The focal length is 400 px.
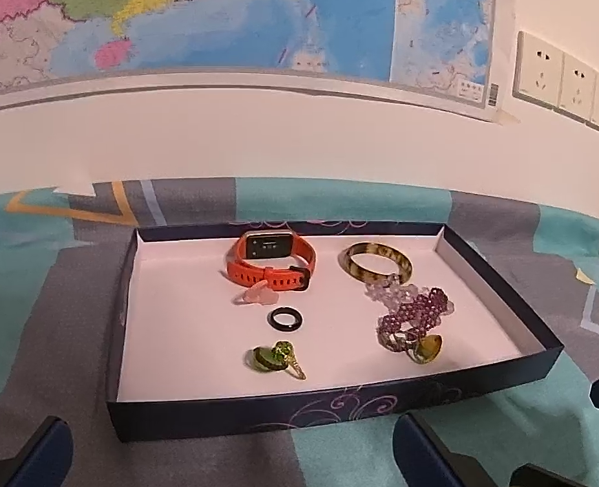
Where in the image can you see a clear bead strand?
(391,292)

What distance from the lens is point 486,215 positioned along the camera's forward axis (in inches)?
18.74

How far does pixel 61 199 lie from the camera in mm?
345

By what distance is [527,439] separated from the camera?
0.651ft

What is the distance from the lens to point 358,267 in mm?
327

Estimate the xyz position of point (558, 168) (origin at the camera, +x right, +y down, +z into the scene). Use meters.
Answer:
(0.389, -0.125, 0.495)

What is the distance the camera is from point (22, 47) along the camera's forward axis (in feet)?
0.935

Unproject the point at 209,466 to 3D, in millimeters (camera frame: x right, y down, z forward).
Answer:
(-41, 106, 165)

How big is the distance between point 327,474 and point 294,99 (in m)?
0.334

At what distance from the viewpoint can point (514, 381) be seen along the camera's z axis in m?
0.233

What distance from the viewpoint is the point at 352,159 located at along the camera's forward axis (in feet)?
1.397

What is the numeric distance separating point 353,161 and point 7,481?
1.361 feet

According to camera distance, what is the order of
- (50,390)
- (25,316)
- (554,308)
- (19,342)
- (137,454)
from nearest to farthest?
(137,454), (50,390), (19,342), (25,316), (554,308)

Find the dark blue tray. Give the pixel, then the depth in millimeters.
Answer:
(294, 414), 185 millimeters

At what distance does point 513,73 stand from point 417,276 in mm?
308

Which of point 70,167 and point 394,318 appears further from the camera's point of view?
point 70,167

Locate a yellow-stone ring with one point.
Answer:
(423, 348)

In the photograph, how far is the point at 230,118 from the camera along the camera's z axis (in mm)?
377

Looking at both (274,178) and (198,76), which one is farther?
(274,178)

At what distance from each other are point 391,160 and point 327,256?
6.17 inches
